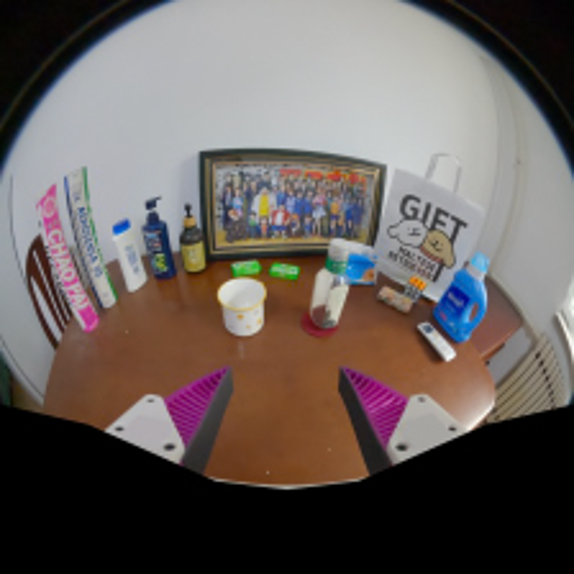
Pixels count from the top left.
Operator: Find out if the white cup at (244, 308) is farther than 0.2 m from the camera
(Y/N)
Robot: Y.
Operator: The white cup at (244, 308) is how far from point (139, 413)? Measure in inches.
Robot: Approx. 13.2 in.
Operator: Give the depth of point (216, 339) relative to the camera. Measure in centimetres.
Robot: Approx. 44.7 cm.
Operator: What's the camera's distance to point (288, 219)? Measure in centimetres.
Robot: Approx. 67.2 cm.
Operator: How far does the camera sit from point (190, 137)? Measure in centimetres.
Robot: Approx. 50.3 cm.
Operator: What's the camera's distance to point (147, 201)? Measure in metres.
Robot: Approx. 0.454 m.
